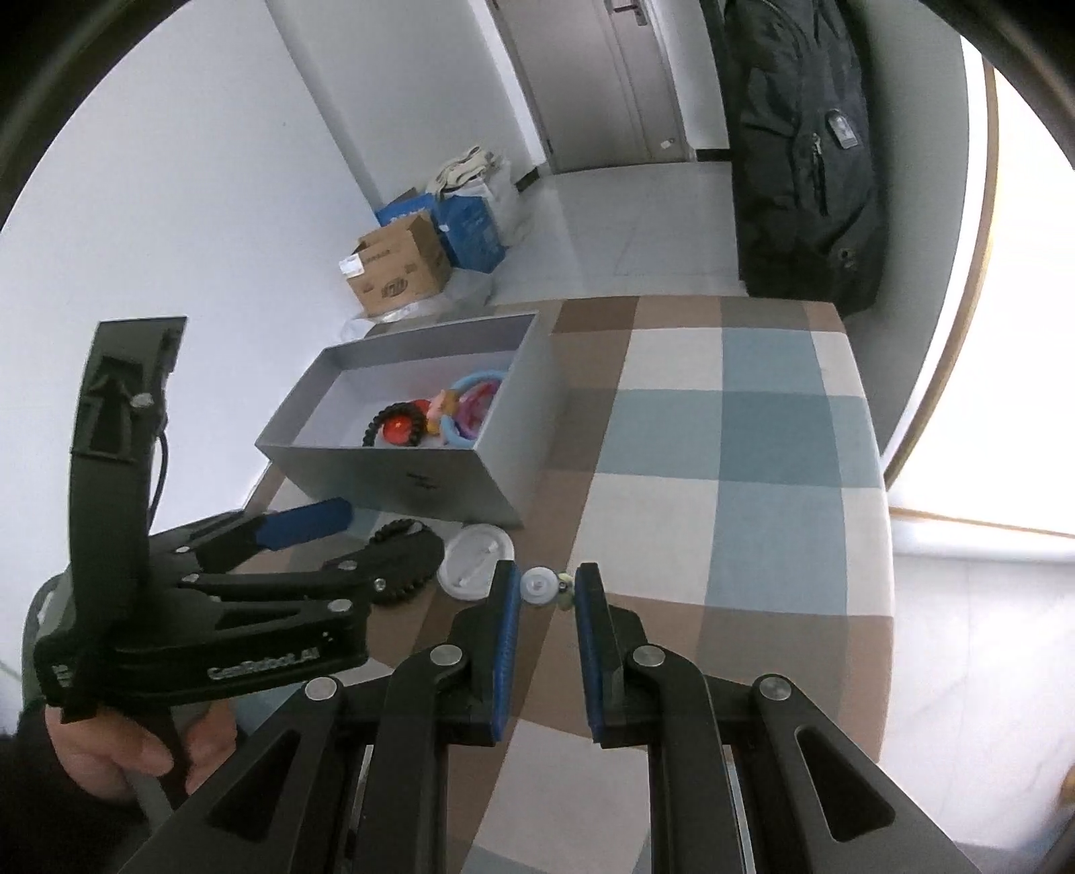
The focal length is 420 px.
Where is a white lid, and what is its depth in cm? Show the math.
Position in the image: (471, 553)
Endpoints: (449, 594), (497, 527)
Span in the image = sqrt((497 - 449)^2 + (594 - 527)^2) = 82 px
Real span ≈ 4.2 cm
Distance from the camera = focal length * real span / span in the image = 420 * 4.2 / 82 = 21.5 cm
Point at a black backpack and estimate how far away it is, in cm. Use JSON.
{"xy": [804, 171], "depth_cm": 25.6}
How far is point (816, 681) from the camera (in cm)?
12.1
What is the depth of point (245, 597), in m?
0.103
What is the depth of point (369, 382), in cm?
29.6
